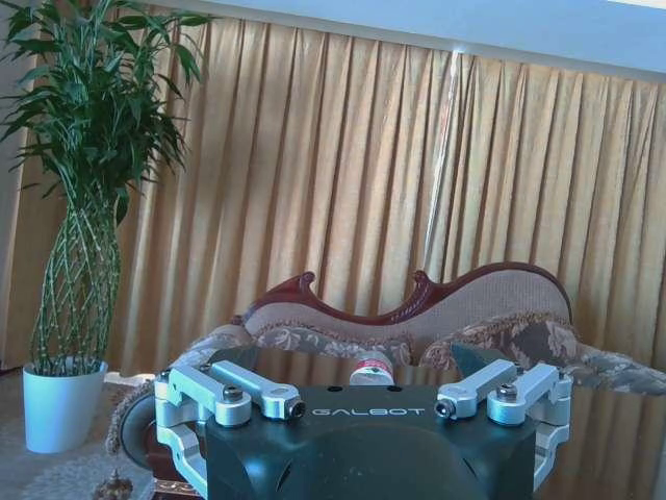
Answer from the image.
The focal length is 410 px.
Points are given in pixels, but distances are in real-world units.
The direct distance between the spot at pixel (6, 108) and the spot at pixel (453, 221) works out to 2.66 m.
Seen from the camera, the spot at pixel (196, 54) lies at a depth of 2.48 m.
Looking through the camera, the spot at pixel (367, 16) is about 2.29 m away.
The spot at pixel (330, 282) has a depth from the camera of 2.57 m.
The z-distance from the camera to the spot at pixel (584, 122) is 2.65 m.
